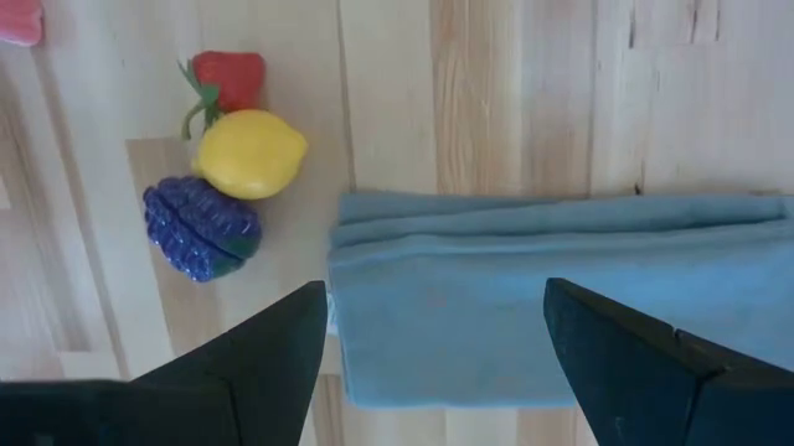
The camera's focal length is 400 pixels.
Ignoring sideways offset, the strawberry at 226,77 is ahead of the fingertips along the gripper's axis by 10.4 centimetres.
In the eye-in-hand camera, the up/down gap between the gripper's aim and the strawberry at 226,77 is 5.5 centimetres up.
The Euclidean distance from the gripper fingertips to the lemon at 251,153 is 12.1 centimetres.
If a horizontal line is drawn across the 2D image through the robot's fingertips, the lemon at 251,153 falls above it.
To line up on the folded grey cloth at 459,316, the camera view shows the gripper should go down.
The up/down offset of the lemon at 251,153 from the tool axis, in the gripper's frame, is 2.2 centimetres up.
